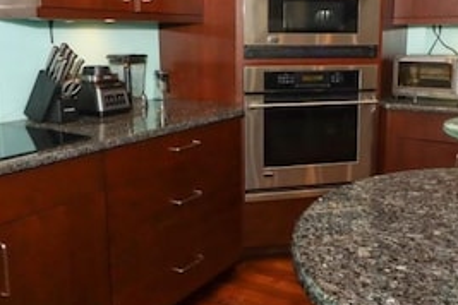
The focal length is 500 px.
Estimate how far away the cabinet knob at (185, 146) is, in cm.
210.7
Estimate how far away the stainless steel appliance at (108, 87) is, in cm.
215.2
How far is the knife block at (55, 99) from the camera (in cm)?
201.6
